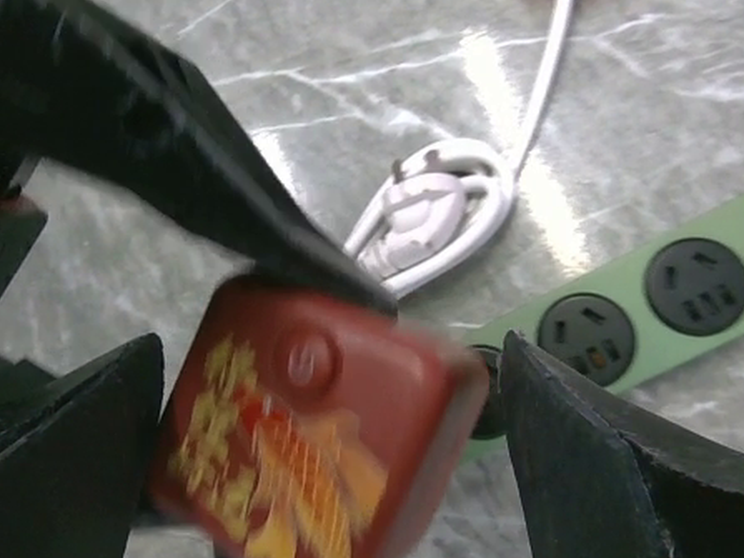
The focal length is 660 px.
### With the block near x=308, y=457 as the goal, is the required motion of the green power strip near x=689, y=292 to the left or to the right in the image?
left

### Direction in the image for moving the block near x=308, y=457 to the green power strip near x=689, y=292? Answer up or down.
up

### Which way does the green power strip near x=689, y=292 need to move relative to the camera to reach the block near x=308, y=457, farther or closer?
closer

